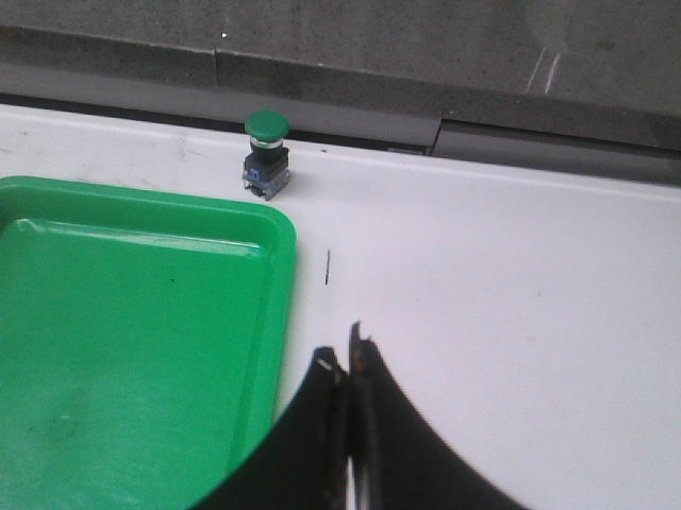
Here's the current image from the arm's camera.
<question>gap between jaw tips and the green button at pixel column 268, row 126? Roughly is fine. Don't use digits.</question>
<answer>thirty-six centimetres</answer>
